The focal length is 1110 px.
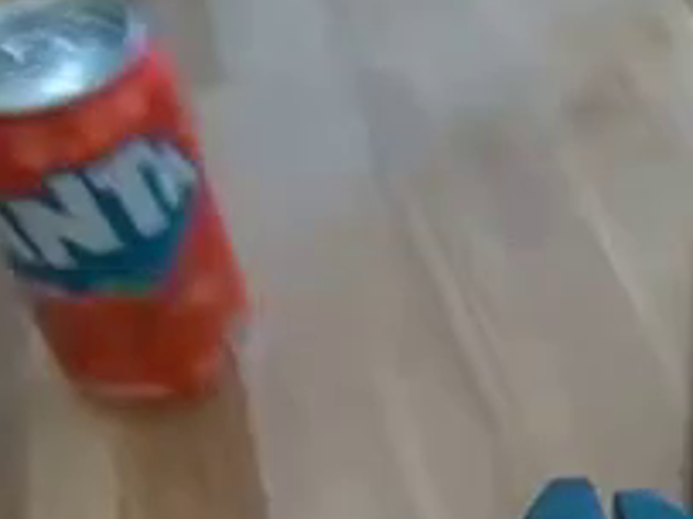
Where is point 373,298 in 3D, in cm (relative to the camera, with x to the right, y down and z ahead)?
(1.1, 1.4, 39.8)

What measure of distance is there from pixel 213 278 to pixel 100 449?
0.070 metres

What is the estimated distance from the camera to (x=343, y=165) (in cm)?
45.1

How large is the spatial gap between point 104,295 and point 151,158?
44mm

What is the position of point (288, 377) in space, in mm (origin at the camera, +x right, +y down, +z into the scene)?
(-18, 40, 378)

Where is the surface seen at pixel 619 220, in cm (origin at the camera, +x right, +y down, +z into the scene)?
(10.3, -1.5, 40.8)

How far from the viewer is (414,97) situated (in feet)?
1.557

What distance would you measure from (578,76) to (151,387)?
0.226 meters

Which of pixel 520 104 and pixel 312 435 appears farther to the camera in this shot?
pixel 520 104

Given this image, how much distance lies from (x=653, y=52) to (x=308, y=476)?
9.82 inches

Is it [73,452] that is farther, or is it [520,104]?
[520,104]

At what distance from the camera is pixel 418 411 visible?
361 millimetres

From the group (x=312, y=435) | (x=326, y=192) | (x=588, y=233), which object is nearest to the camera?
(x=312, y=435)

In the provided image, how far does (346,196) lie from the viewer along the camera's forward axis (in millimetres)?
437

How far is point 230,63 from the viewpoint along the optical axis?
1.669 feet

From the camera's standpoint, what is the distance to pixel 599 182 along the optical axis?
424 millimetres

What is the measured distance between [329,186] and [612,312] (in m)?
0.127

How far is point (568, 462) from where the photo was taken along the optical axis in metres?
0.338

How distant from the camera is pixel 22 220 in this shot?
0.307 m

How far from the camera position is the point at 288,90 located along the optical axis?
0.490 metres

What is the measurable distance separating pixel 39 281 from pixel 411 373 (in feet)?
0.394

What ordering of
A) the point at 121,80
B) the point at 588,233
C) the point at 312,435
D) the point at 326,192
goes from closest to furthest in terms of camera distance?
1. the point at 121,80
2. the point at 312,435
3. the point at 588,233
4. the point at 326,192

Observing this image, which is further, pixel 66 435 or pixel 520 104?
pixel 520 104
